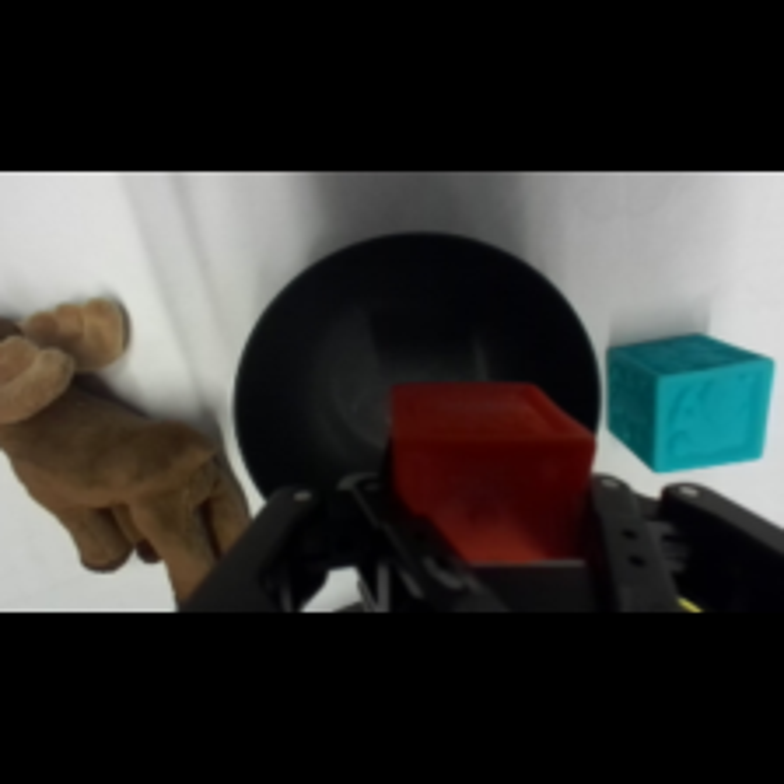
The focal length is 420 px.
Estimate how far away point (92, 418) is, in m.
0.228
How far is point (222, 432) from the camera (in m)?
0.269
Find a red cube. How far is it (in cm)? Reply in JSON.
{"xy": [498, 470], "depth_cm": 11.1}
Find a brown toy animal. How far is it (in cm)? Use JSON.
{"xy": [117, 481], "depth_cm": 22.1}
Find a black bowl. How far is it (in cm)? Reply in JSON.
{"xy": [320, 369], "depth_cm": 24.5}
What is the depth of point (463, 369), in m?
0.249
